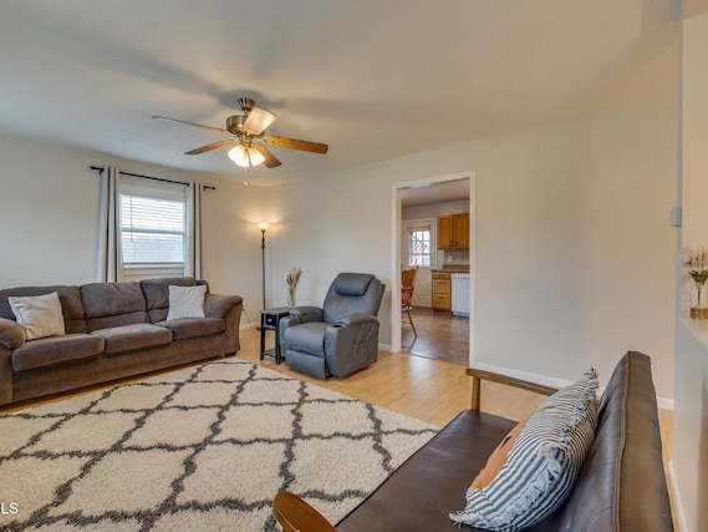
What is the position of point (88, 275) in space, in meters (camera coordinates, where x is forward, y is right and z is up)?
(3.95, -3.09, -0.11)

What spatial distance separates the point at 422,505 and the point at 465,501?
5.4 inches

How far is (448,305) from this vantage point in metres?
7.17

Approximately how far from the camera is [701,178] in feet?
5.31

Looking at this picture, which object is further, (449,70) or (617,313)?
(617,313)

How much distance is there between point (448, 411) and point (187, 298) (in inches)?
122

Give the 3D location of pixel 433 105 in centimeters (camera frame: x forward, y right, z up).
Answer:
(272, 63, 127)

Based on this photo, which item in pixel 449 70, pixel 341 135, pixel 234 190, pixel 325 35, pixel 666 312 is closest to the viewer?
pixel 325 35

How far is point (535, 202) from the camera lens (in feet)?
10.3

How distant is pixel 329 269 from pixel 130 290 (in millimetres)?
2416

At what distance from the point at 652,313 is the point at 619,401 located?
236 cm

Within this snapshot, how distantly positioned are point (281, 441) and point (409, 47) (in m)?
2.48

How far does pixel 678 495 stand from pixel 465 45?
8.27ft

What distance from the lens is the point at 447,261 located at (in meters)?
7.69

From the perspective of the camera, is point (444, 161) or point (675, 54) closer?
point (675, 54)

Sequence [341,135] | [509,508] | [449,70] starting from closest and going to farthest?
[509,508]
[449,70]
[341,135]

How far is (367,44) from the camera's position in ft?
6.32

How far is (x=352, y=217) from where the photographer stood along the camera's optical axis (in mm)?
4570

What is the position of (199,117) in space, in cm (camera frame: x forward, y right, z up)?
(292, -132, 127)

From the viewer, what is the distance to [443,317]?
22.2ft

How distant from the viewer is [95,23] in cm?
175

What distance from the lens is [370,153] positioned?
13.0 feet

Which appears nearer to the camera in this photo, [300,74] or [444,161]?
[300,74]
